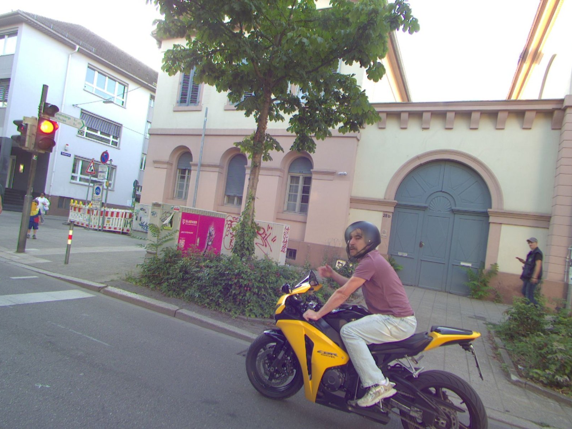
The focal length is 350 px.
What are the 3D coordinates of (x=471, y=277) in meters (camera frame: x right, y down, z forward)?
(5.40, 1.77, 10.24)

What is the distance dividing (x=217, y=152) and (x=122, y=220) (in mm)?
6013

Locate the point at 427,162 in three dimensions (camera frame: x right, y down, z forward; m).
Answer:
(4.43, -1.57, 11.15)

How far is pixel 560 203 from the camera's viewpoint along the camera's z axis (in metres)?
9.17

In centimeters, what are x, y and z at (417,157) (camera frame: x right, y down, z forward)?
(412, -172, 1110)

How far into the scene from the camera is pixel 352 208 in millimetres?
11843

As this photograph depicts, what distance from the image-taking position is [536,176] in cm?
976

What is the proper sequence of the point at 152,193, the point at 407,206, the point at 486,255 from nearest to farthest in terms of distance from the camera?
the point at 486,255, the point at 407,206, the point at 152,193

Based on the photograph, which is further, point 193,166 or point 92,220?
point 92,220

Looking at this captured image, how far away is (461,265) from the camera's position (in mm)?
10476

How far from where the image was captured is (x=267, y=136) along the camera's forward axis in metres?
6.76

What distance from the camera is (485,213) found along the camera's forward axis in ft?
33.9

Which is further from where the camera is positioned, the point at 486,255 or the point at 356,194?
the point at 356,194

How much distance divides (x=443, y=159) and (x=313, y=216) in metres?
4.38

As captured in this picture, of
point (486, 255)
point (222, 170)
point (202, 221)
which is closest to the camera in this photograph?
point (202, 221)

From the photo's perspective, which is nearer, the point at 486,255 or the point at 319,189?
the point at 486,255

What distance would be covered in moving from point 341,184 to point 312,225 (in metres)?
1.63

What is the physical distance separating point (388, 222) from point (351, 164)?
214cm

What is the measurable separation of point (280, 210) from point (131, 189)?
64.0 ft

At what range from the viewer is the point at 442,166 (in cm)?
1102

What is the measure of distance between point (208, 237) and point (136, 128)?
23034 millimetres

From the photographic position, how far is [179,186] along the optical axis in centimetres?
1548

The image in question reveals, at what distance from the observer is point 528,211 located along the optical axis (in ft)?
32.1
